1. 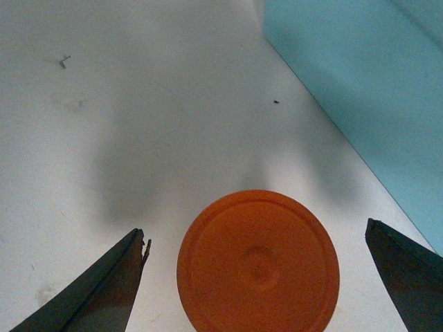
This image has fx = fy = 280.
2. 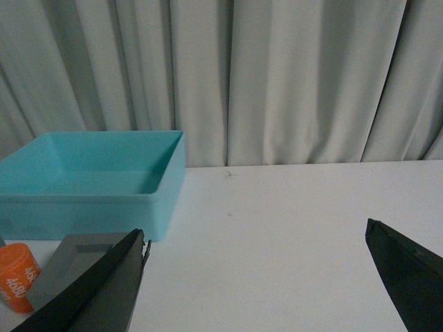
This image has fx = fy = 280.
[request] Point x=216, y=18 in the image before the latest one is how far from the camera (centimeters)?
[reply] Approximately 22 centimeters.
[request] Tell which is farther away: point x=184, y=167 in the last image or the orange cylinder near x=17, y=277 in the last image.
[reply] It would be point x=184, y=167 in the last image.
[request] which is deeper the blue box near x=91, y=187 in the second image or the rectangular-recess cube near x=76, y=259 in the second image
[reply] The blue box lies farther out.
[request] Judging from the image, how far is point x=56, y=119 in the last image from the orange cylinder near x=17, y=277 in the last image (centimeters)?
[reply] My estimate is 38 centimeters.
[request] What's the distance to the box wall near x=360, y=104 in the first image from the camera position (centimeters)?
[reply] About 15 centimeters.
